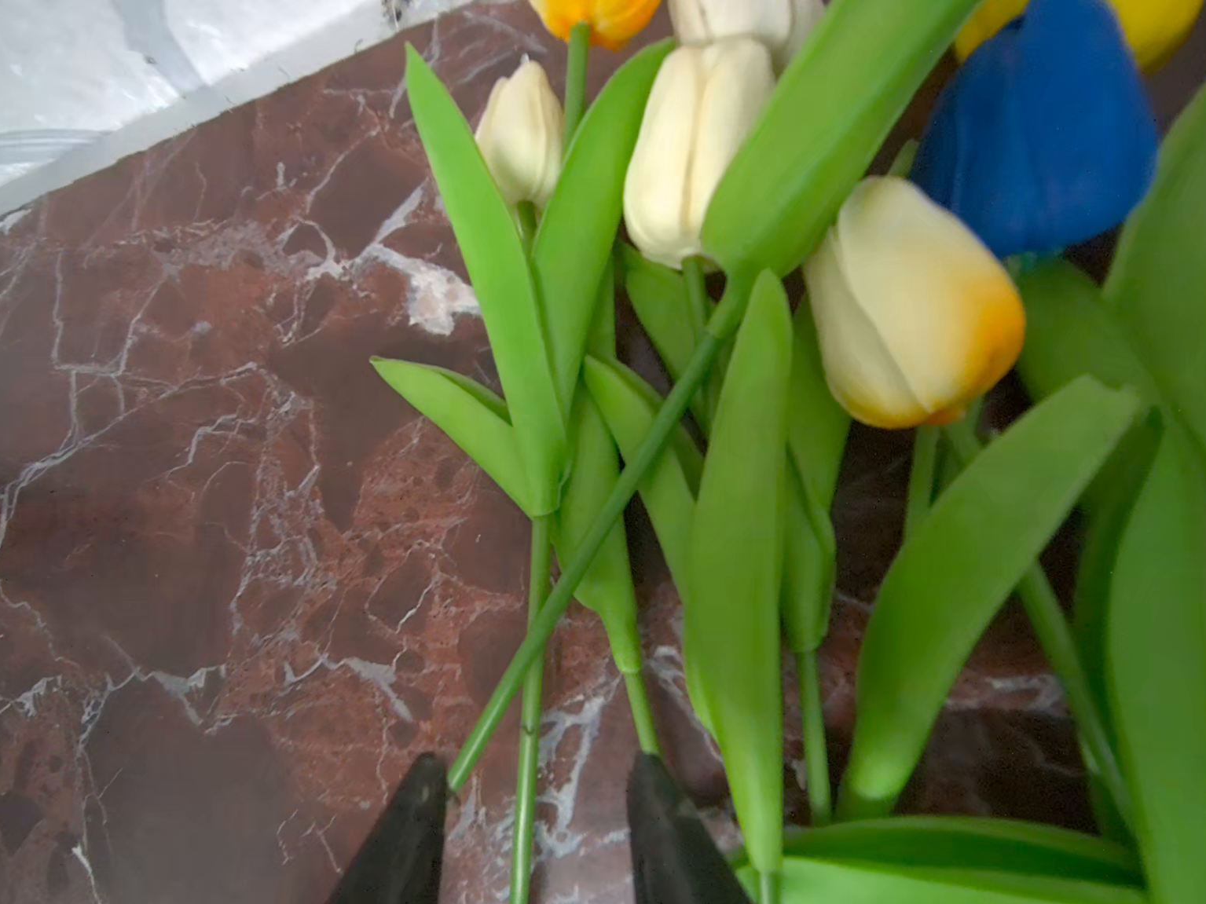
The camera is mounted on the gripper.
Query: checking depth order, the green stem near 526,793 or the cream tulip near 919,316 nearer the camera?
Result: The cream tulip
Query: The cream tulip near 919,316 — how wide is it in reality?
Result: 4.1 centimetres
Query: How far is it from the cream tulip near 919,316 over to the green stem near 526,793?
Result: 13.9 centimetres
